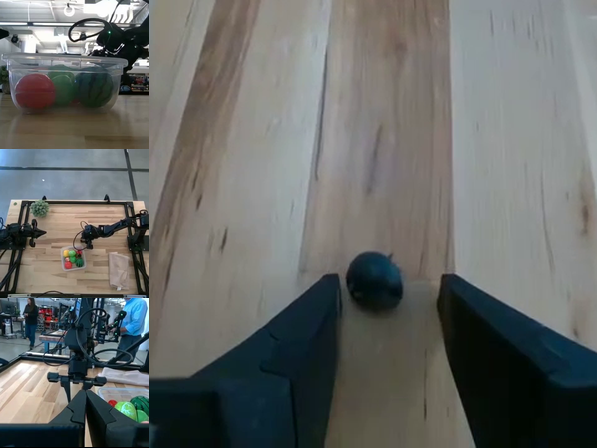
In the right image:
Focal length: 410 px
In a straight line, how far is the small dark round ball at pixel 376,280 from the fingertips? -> Around 0.3 in
